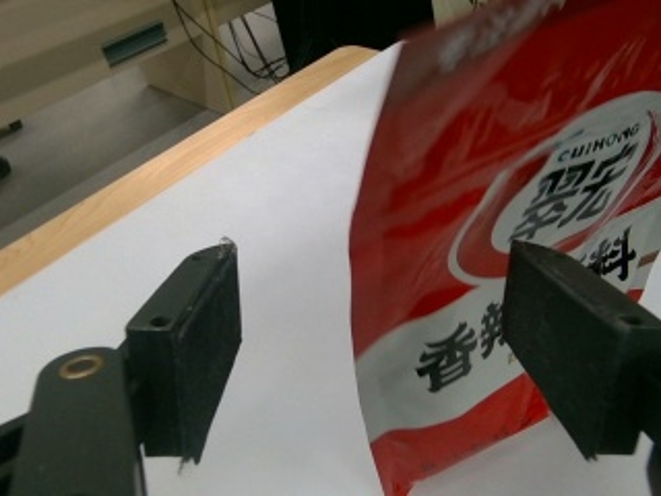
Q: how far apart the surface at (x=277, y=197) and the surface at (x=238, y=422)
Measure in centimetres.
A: About 19.7 centimeters
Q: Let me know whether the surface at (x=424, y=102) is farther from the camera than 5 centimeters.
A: Yes
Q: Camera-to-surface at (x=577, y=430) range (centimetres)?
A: About 7.5 centimeters
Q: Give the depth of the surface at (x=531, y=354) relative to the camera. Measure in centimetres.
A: About 8.9 centimeters
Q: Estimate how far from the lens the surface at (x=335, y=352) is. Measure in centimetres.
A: About 27.7 centimeters
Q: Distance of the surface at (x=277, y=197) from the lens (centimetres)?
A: About 38.8 centimeters
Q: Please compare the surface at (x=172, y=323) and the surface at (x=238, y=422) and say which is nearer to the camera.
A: The surface at (x=172, y=323)
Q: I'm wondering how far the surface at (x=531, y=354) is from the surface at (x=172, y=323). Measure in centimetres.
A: About 6.8 centimeters
